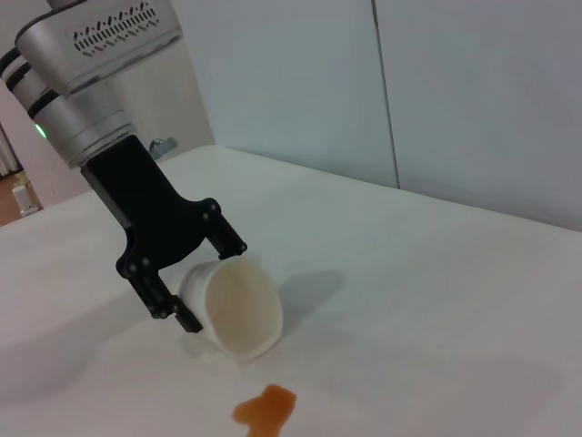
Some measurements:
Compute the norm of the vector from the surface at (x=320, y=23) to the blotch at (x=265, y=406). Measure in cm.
approx. 43.4 centimetres
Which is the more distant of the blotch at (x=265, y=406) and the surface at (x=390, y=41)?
the surface at (x=390, y=41)
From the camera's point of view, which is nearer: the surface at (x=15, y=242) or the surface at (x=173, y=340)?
the surface at (x=173, y=340)
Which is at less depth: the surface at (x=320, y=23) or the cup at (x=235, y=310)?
the cup at (x=235, y=310)
